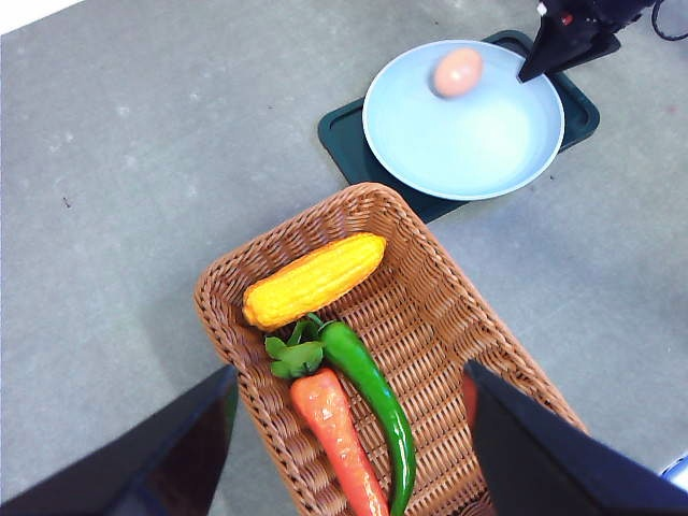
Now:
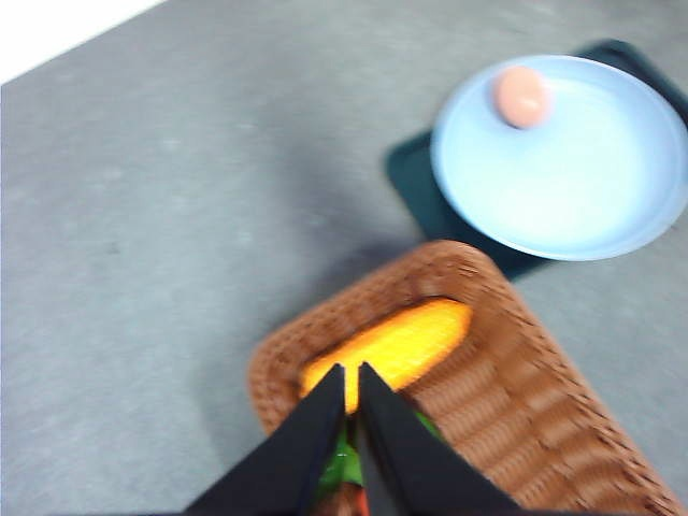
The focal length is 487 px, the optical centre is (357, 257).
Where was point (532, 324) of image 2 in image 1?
[433, 243]
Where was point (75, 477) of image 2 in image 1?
[31, 401]
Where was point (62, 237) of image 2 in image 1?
[18, 193]
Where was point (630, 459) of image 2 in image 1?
[506, 342]
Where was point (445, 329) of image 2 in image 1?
[363, 253]
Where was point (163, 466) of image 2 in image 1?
[115, 386]
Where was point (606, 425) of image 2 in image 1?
[489, 316]
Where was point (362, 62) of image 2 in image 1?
[299, 44]
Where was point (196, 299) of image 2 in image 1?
[145, 244]
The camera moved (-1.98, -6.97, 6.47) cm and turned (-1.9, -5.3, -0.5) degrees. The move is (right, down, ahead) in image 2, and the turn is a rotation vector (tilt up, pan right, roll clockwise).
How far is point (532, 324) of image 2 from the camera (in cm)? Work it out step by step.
In image 1: (433, 243)
Lens distortion: small
Corrected for the turn = (433, 243) rotated by (1.9, 5.3, 0.5) degrees = (480, 227)
Shift in y = 227 - 324 = -97 px
Pixels from centre = 227 - 257 = -30 px
Depth = (focal length · move down - pixels from centre · move ahead) / shift = (487 · (-6.97) - (-30) · 6.47) / (-97) = (-3394.39 - (-194.1)) / (-97) = -3200.29 / (-97) = 33.0 cm
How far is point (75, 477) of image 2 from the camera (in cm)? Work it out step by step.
In image 1: (31, 401)
Lens distortion: small
Corrected for the turn = (31, 401) rotated by (1.9, 5.3, 0.5) degrees = (94, 374)
Shift in y = 374 - 477 = -103 px
Pixels from centre = 374 - 257 = 117 px
Depth = (focal length · move down - pixels from centre · move ahead) / shift = (487 · (-6.97) - 117 · 6.47) / (-103) = (-3394.39 - 756.99) / (-103) = -4151.38 / (-103) = 40.3 cm
